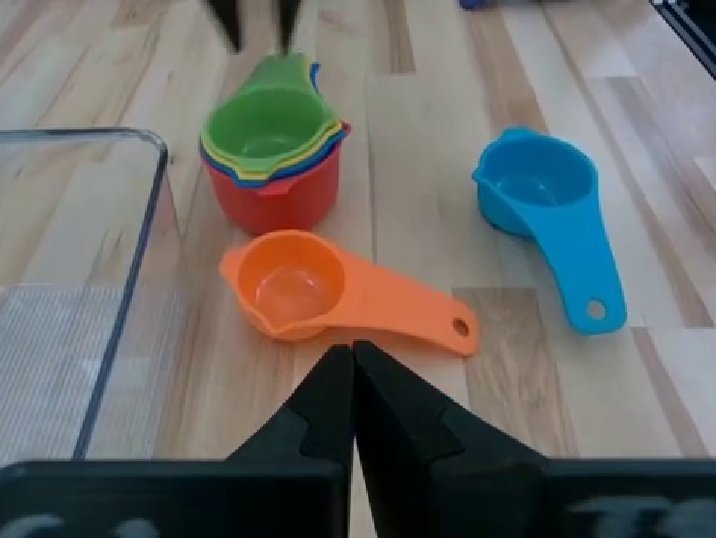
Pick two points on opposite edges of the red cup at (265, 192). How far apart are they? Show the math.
True size ≈ 7.0 cm
Edges: (218, 198), (336, 184)
Size in the image = √((336 − 218)² + (198 − 184)²) = 119 px
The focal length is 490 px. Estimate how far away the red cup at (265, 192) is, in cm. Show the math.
Depth = focal length × true size ÷ size in the image = 490 × 7.0 ÷ 119 = 28.8 cm
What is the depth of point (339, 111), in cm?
38.3
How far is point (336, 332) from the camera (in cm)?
26.3
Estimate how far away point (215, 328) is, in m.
0.270
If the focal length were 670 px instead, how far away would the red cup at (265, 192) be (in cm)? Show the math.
Depth = focal length × true size ÷ size in the image = 670 × 7.0 ÷ 119 = 39.4 cm
